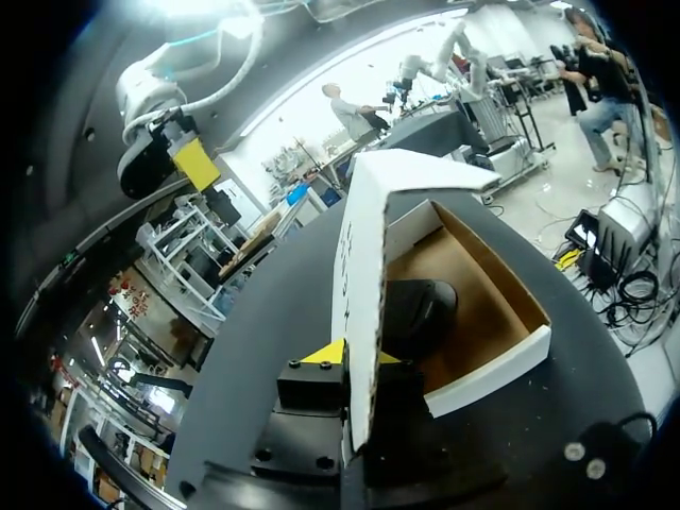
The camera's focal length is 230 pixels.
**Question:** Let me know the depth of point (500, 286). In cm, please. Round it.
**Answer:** Approximately 15 cm.

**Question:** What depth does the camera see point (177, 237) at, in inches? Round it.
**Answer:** Approximately 101 in.

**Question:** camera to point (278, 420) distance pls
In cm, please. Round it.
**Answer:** Approximately 6 cm.

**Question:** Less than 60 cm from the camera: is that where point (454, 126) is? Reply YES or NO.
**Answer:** NO.

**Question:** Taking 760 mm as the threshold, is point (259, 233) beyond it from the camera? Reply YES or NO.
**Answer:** YES.

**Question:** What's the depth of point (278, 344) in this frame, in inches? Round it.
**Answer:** Approximately 12 in.

